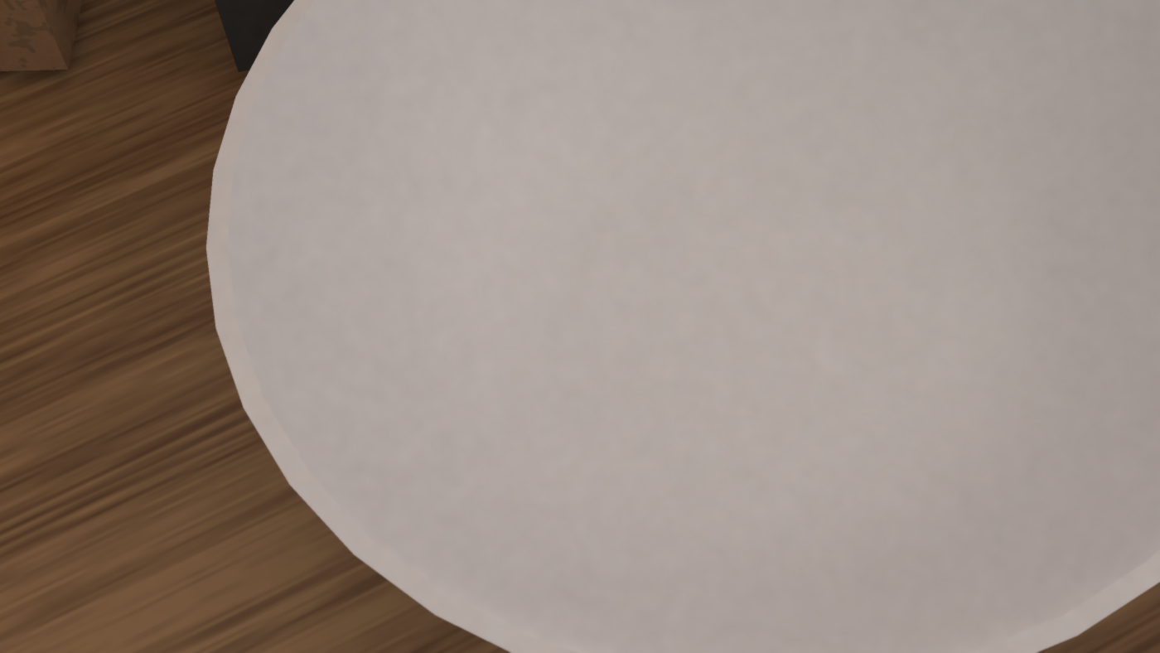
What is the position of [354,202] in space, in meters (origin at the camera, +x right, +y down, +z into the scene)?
(-0.036, -0.020, 0.293)

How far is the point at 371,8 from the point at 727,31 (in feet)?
0.21

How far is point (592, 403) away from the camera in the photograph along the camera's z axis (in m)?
0.29

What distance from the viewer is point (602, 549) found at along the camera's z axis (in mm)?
276

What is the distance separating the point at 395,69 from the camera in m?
0.30

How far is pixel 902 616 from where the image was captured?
25.7 centimetres

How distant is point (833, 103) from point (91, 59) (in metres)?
0.14

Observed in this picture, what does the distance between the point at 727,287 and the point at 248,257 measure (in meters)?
0.08

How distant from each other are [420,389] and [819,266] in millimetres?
70

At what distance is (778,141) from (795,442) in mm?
59

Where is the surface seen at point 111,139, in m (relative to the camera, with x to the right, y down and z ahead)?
(-0.084, -0.034, 0.332)

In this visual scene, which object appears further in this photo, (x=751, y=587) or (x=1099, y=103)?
(x=1099, y=103)

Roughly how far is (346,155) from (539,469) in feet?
0.19

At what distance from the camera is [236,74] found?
1.111ft

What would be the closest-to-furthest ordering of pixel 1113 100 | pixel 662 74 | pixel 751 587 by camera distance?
pixel 751 587
pixel 1113 100
pixel 662 74

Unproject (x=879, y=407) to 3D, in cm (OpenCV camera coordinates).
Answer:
(4.7, 1.3, 29.0)

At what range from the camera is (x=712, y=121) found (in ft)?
1.05

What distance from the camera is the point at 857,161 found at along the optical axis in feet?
1.03

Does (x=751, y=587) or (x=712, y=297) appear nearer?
(x=751, y=587)

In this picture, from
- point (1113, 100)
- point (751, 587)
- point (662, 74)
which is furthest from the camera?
point (662, 74)

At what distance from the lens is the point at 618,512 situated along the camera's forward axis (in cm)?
28.3

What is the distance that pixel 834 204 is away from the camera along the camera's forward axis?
31.1 cm
